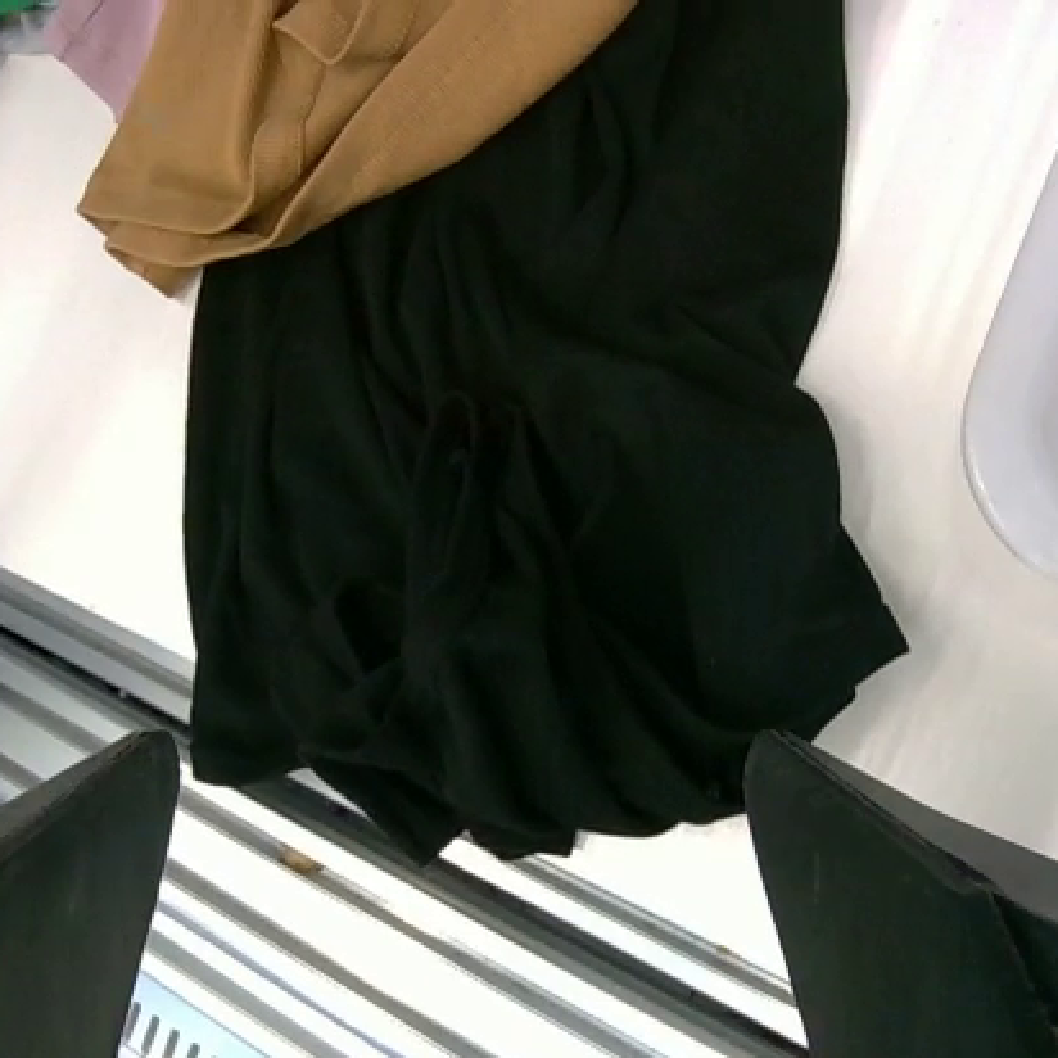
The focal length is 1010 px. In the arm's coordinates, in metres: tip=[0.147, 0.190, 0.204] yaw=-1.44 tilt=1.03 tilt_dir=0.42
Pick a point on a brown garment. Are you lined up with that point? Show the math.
Brown garment: pixel (281, 114)
Where the gripper would land if lowered vertically: (704, 736)
Gap right in the picture ~ -0.146 m
Gap up in the picture ~ 0.228 m
Picture right, in the arm's axes = (cos(yaw), sin(yaw)) = (cos(-1.44), sin(-1.44)) = (0.130, -0.991)
Picture up, in the arm's axes = (-sin(yaw), cos(yaw)) = (0.991, 0.130)
Move = gap right * picture right + gap up * picture up = -0.146 * (0.130, -0.991) + 0.228 * (0.991, 0.130) = (0.207, 0.174) m
Target = tip + move = (0.147, 0.190) + (0.207, 0.174) = (0.354, 0.364) m
Distance to move = sqrt(0.207**2 + 0.174**2) = 0.270 m
Lined up (within 0.02 m)? 0.270 >= 0.02, so no
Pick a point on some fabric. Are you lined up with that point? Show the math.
Fabric: pixel (520, 553)
Where the gripper would land if lowered vertically: (704, 736)
Gap right in the picture ~ -0.054 m
Gap up in the picture ~ 0.058 m
Picture right, in the arm's axes = (cos(yaw), sin(yaw)) = (cos(-1.44), sin(-1.44)) = (0.130, -0.991)
Picture up, in the arm's axes = (-sin(yaw), cos(yaw)) = (0.991, 0.130)
Move = gap right * picture right + gap up * picture up = -0.054 * (0.130, -0.991) + 0.058 * (0.991, 0.130) = (0.050, 0.061) m
Target = tip + move = (0.147, 0.190) + (0.050, 0.061) = (0.197, 0.251) m
Distance to move = sqrt(0.050**2 + 0.061**2) = 0.079 m
Lined up (within 0.02 m)? 0.079 >= 0.02, so no
